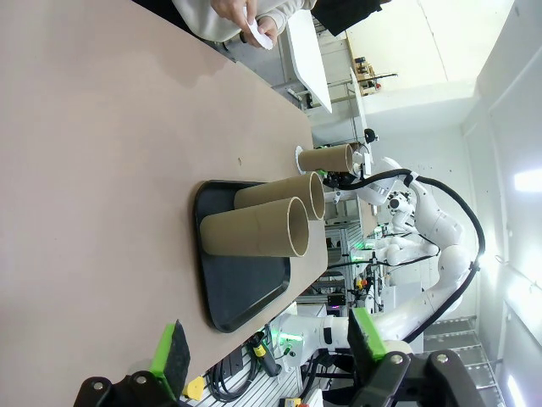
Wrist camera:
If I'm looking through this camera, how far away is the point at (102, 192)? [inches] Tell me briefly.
The range from the camera to the point at (102, 192) is 12.8 inches.
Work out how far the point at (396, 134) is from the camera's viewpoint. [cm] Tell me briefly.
The z-distance from the camera to the point at (396, 134) is 491.7 centimeters.
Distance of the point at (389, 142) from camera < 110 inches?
no
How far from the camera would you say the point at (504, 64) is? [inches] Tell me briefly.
The range from the camera to the point at (504, 64) is 104.1 inches.
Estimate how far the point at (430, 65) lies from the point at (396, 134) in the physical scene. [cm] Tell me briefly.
The 3D distance between the point at (396, 134) and the point at (430, 65) comes to 134.9 centimeters.
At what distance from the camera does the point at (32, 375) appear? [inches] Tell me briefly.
The point at (32, 375) has a depth from the camera of 7.9 inches.
